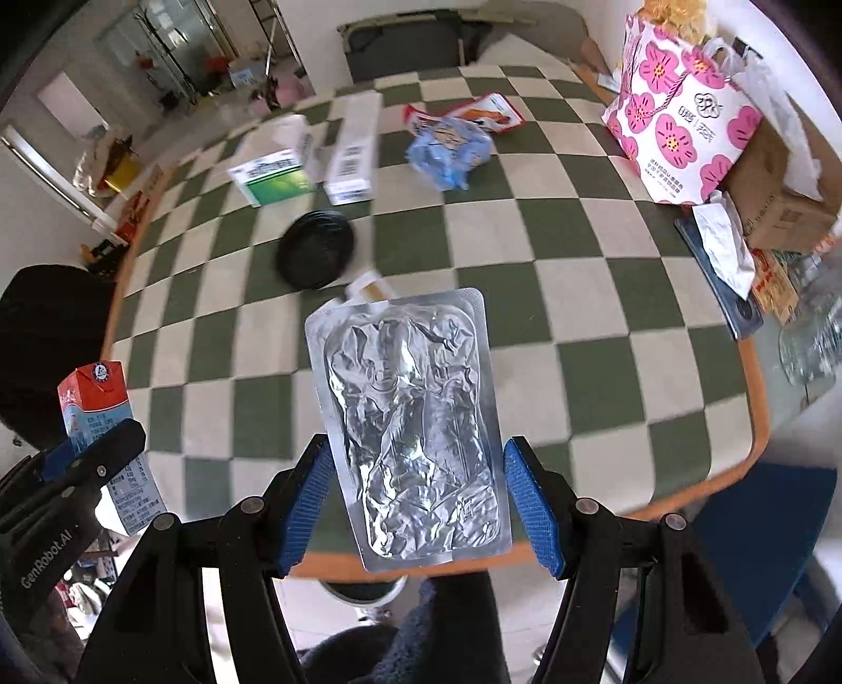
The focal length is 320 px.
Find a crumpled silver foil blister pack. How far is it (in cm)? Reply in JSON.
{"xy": [411, 421], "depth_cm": 11.2}
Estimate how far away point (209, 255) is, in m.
0.363
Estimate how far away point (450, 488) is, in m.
0.112
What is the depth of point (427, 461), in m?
0.112
